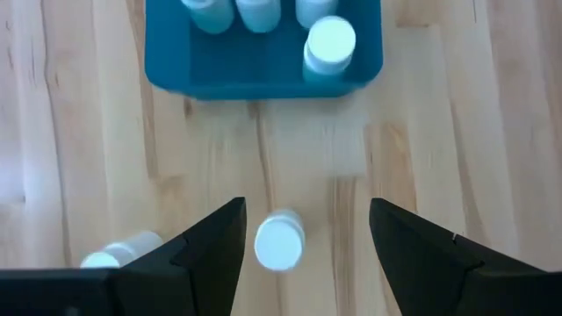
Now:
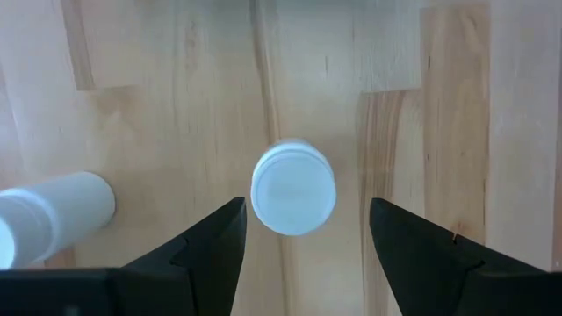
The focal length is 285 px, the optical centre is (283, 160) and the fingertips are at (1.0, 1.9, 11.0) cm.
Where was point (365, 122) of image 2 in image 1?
[332, 197]
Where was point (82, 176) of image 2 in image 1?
[146, 234]
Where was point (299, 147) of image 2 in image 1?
[283, 219]
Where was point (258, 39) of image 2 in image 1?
[261, 144]
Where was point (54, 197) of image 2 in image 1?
[135, 247]
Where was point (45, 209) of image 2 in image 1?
[132, 255]
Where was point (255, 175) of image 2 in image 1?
[258, 234]
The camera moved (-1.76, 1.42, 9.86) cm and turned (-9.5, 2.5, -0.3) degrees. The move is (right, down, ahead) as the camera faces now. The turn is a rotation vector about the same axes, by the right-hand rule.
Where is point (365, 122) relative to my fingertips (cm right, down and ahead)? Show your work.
In image 1: (332, 197)
Lens distortion: small
Without the rotation = (332, 197) rotated by (9.5, -2.5, 0.3) degrees = (319, 150)
Parallax in x = 319 − 365 = -46 px
Pixels from centre = 319 − 283 = 36 px
Depth = (focal length × move right − pixels from centre × move ahead) / parallax = (285 × (-1.76) − 36 × 9.86) / (-46) = (-501.6 − 354.96) / (-46) = -856.56 / (-46) = 18.6 cm
Right of the camera = (x − centre x) × depth / focal length = (365 − 283) × 18.6 / 285 = 5.4 cm
Down from the camera = (y − centre y) × depth / focal length = (122 − 160) × 18.6 / 285 = -2.5 cm
From the fingertips = (right, down, depth) − fingertips = (5.4, -2.5, 18.6) − (1.0, 1.9, 11.0) = (4.4, -4.4, 7.6) cm
If I closed now, would that point be between the fingertips? no
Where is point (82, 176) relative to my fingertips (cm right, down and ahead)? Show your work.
In image 1: (146, 234)
Lens distortion: small
Without the rotation = (146, 234) rotated by (9.5, -2.5, 0.3) degrees = (134, 186)
Parallax in x = 134 − 82 = 52 px
Pixels from centre = 134 − 283 = -149 px
Depth = (focal length × move right − pixels from centre × move ahead) / parallax = (285 × (-1.76) − (-149) × 9.86) / 52 = (-501.6 − (-1469.14)) / 52 = 967.54 / 52 = 18.6 cm
Right of the camera = (x − centre x) × depth / focal length = (82 − 283) × 18.6 / 285 = -13.1 cm
Down from the camera = (y − centre y) × depth / focal length = (176 − 160) × 18.6 / 285 = 1.0 cm
From the fingertips = (right, down, depth) − fingertips = (-13.1, 1.0, 18.6) − (1.0, 1.9, 11.0) = (-14.1, -0.9, 7.6) cm
If I closed now, would that point be between the fingertips? no
